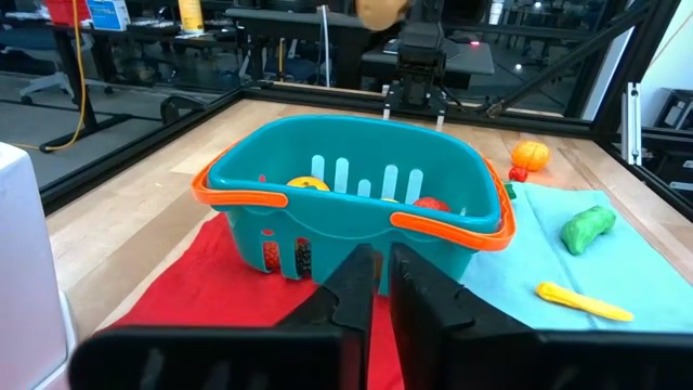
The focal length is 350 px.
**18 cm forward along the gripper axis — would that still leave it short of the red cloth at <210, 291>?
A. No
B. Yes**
A. No

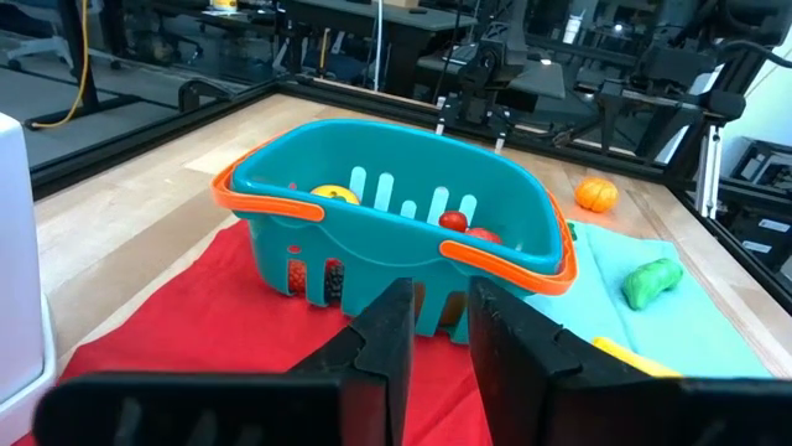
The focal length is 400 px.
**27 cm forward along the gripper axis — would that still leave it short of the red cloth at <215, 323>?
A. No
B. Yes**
A. No

